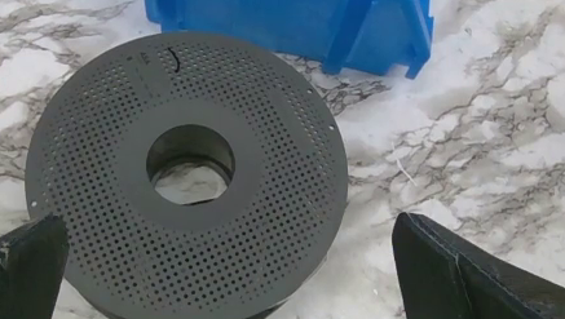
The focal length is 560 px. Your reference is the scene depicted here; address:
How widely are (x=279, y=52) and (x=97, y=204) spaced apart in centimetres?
21.1

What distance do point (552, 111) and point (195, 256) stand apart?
342 millimetres

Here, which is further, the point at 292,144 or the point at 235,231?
the point at 292,144

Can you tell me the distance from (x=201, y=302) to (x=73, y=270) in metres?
0.074

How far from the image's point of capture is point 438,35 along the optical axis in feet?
1.657

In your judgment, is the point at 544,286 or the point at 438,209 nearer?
the point at 544,286

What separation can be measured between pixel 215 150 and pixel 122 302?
124 millimetres

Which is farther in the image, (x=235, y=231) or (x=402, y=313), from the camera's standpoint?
(x=402, y=313)

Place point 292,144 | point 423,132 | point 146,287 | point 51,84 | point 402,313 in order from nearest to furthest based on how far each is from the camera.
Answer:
1. point 146,287
2. point 292,144
3. point 402,313
4. point 51,84
5. point 423,132

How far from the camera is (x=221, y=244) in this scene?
0.329m

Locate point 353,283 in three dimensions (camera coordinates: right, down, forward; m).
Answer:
(0.050, 0.088, 0.402)

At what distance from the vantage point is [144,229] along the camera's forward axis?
0.326 meters

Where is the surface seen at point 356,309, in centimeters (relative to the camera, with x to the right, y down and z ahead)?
(5.1, 10.5, 39.5)

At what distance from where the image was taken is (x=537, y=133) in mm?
478

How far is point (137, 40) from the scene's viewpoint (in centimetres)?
37.7

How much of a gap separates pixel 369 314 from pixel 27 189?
0.240 meters

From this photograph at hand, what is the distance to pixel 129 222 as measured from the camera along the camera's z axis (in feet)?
1.069

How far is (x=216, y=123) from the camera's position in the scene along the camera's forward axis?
0.362m

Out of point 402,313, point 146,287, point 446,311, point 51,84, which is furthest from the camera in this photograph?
point 51,84

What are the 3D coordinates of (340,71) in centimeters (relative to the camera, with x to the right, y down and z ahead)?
(4.8, -7.4, 47.4)

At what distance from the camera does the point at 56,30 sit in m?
0.450

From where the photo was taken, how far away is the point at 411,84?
47.9 cm

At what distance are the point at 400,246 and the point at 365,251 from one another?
10.69 inches
